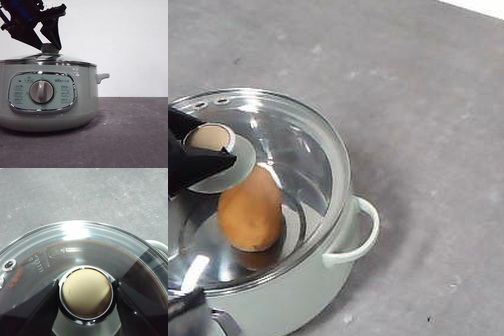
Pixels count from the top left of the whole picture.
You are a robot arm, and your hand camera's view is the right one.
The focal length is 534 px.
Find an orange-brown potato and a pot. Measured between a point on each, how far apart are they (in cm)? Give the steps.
Orange-brown potato: pixel (251, 211), depth ≈ 52.4 cm
Pot: pixel (276, 306), depth ≈ 48.0 cm
Gap in the image plane ≈ 9.1 cm
Depth gap = 52.4 - 48.0 = 4.4 cm
Distance = √(gap in the image plane² + depth gap²) = √(9.1² + 4.4²) = 10.1 cm
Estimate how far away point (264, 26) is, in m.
0.85
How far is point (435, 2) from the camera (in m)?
0.90
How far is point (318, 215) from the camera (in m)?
0.58
